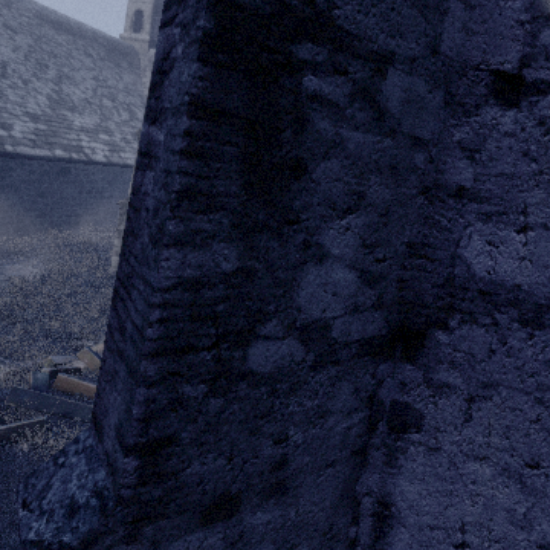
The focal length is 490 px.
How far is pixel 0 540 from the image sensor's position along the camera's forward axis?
487 cm

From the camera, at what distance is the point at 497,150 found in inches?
93.8

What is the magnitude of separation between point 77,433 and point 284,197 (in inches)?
224

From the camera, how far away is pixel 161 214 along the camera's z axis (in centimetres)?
196

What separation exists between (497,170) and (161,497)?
7.09 ft

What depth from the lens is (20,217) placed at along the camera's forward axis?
54.2 feet

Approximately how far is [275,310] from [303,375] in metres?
0.39

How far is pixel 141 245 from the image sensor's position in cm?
216

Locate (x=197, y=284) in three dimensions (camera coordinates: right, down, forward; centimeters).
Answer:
(-29, 3, 202)

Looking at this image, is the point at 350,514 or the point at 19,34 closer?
the point at 350,514

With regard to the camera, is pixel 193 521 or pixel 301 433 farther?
pixel 301 433

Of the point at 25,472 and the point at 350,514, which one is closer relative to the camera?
the point at 350,514

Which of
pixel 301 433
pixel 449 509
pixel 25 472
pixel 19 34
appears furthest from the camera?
pixel 19 34

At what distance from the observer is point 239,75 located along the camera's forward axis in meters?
1.86

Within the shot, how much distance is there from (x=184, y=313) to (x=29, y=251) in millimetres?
14655

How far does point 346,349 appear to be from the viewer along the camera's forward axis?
8.33ft

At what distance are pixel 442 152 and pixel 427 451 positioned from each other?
5.47 feet

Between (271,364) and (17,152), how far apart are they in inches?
620

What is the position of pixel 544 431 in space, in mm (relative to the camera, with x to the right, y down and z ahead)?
(1438, 825, 2526)

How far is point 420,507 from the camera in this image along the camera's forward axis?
9.33 feet

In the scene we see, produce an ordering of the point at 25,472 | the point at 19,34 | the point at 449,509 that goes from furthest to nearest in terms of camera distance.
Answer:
the point at 19,34, the point at 25,472, the point at 449,509

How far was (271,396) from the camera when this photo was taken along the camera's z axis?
236cm

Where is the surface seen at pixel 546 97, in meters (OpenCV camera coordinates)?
(1.40, -0.92, 2.25)
